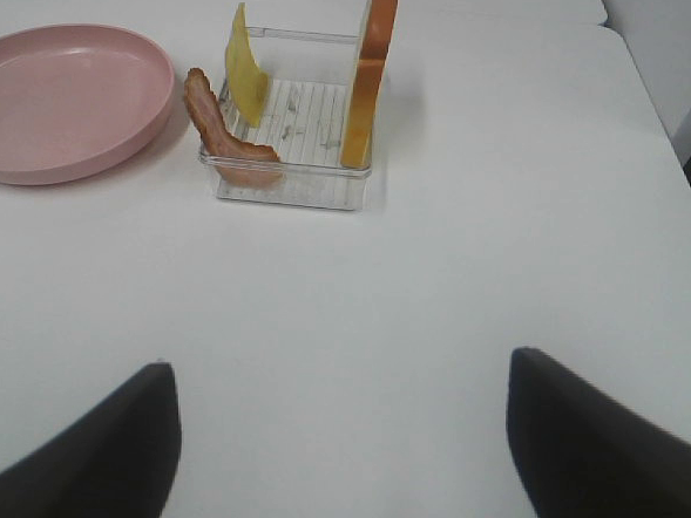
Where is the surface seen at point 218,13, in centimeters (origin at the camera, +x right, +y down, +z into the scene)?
(-13.9, -27.0, 64.0)

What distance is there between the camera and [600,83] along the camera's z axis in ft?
1.96

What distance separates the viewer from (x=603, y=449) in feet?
0.28

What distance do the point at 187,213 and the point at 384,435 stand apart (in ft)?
0.75

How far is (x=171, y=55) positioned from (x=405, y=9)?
0.27 m

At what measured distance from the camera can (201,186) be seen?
0.48 meters

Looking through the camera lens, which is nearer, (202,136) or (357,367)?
(357,367)

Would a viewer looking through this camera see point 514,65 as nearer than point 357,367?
No

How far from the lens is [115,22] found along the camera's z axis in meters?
0.62

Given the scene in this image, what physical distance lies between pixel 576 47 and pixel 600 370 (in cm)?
39.6

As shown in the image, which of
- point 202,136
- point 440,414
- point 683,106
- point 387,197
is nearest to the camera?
point 440,414

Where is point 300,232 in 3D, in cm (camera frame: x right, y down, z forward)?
(-3.5, -2.0, 45.3)

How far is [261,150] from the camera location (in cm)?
46.5

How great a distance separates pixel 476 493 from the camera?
13.35 inches

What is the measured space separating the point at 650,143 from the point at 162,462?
0.55 metres

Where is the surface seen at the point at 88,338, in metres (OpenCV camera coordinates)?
(-0.168, 0.052, 0.385)

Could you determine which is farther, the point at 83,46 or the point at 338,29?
the point at 338,29

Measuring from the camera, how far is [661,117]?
567mm

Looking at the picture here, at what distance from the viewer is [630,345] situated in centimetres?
40.7

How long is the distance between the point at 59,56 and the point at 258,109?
0.20 m

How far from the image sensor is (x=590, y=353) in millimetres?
401

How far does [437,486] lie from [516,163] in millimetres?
294

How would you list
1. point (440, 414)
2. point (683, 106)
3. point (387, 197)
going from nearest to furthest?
point (440, 414) → point (387, 197) → point (683, 106)
